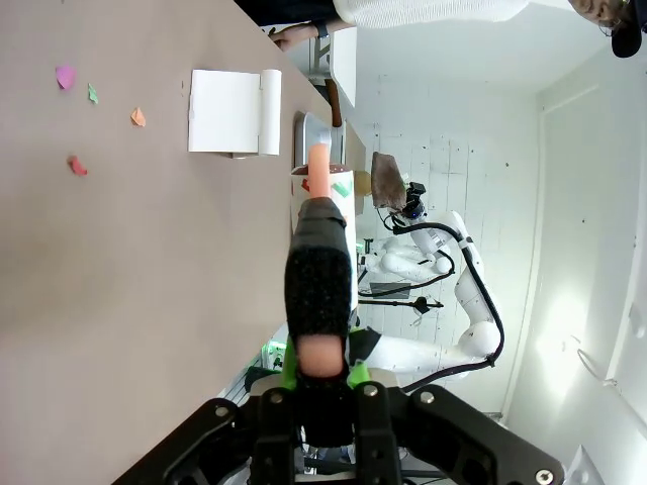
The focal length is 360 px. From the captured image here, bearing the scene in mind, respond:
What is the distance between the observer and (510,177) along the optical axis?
3906mm

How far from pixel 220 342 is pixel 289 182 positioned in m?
0.412

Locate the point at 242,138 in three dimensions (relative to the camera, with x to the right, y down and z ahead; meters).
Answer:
(-0.109, -0.150, 0.422)

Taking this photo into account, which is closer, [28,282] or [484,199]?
[28,282]

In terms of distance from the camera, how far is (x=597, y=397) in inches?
82.10

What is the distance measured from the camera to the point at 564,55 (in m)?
2.441

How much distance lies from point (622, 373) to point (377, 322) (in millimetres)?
2719

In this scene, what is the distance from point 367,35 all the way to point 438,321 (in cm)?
329.4

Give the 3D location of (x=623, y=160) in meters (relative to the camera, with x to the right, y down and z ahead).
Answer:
(2.159, -0.743, 2.004)

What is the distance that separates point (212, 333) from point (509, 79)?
13.751 feet

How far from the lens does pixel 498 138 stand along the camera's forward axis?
12.685 ft

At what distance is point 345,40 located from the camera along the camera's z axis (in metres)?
1.405

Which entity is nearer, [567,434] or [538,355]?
[567,434]

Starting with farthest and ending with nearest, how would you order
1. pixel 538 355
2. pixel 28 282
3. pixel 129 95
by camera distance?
1. pixel 538 355
2. pixel 129 95
3. pixel 28 282

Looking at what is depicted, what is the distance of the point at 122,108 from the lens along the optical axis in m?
0.278

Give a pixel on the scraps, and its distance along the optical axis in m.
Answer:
(66, 77), 0.203 m

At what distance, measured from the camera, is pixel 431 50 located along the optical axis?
10.369 ft

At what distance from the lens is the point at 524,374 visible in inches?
149.19

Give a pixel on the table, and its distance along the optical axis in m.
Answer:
(120, 302), 0.303 m
